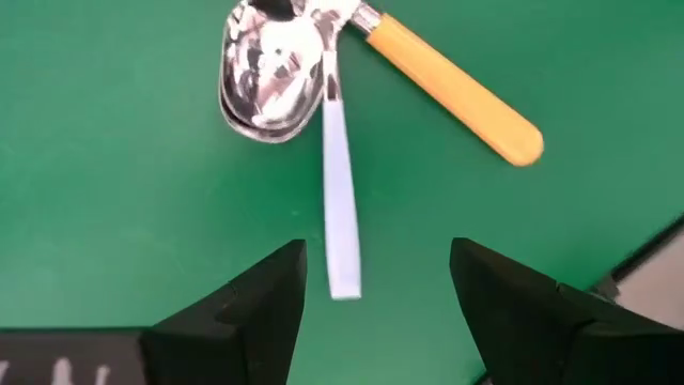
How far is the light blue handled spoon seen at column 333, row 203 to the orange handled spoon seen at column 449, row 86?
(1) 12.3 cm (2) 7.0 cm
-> 2
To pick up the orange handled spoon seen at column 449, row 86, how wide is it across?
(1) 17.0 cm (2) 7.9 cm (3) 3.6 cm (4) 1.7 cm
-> 4
